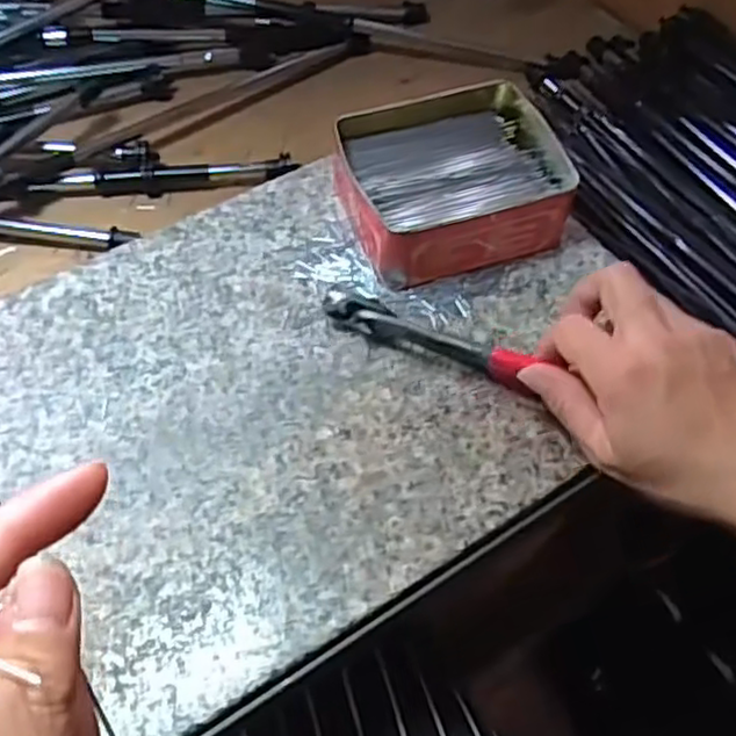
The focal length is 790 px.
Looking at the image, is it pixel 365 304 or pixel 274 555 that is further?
pixel 365 304

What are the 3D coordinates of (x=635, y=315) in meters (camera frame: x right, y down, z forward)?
(0.121, -0.024, 0.355)

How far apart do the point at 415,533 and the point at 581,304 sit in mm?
138

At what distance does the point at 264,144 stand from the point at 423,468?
0.28 metres

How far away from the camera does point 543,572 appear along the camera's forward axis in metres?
1.04

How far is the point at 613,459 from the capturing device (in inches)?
13.85

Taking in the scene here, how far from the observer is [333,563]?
1.196 feet

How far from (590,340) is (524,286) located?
0.11m

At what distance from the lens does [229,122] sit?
0.56 m

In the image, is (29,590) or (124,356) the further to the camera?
(124,356)

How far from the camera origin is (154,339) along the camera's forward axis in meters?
0.43

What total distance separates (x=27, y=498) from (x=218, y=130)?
0.43 metres

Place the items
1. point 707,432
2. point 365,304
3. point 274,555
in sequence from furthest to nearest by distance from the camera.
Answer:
point 365,304 → point 274,555 → point 707,432

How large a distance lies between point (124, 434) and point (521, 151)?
0.954 feet

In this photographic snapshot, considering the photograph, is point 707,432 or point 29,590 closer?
point 29,590

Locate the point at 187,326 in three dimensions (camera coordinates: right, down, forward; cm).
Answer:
(-10.0, -2.3, 43.4)

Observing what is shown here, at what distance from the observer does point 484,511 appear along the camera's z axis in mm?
381

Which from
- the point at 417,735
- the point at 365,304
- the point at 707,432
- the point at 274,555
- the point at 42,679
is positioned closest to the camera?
the point at 42,679

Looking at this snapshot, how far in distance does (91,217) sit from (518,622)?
76.9cm

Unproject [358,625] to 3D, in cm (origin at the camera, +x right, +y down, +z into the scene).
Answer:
(-0.4, 11.5, 35.1)

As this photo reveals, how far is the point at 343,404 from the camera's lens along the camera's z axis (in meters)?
0.41

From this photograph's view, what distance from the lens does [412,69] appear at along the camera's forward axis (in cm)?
60.1

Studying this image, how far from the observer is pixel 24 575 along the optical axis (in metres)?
0.17
